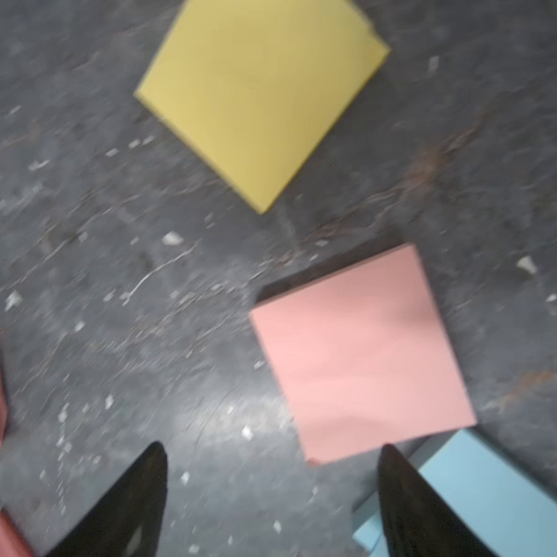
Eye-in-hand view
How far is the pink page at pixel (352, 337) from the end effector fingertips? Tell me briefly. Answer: Looks like 6.9 cm.
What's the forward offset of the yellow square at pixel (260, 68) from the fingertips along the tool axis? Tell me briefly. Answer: 9.4 cm in the pointing direction.
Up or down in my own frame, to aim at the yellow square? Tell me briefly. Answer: Move up in the image.
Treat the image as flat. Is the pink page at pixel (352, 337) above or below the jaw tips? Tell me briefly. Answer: The pink page at pixel (352, 337) appears above the jaw tips in the image.
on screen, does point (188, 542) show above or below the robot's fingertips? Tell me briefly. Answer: Point (188, 542) appears below the robot's fingertips in the photo.
